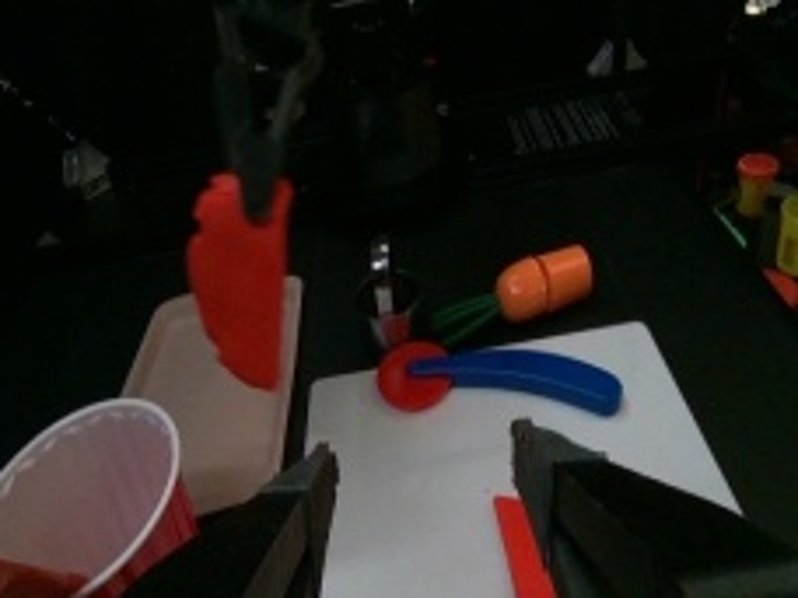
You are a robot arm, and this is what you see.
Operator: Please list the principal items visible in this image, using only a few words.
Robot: Toy carrot, cups, tray, white board, blue-handled toy, red objects, small containers
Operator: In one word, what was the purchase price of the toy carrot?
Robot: Indeterminable
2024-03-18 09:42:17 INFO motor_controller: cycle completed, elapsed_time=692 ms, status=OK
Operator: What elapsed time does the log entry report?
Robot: 692 ms
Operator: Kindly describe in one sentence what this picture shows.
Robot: A dimly lit dark surface holds a toy carrot, a blue and red toy on a white board, a pale tray, and cups, while a dark gripper appears at the upper left holding a red object.
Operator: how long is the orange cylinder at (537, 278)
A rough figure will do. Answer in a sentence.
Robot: In real life, the orange cylinder at (537, 278) is about 93 mm long.
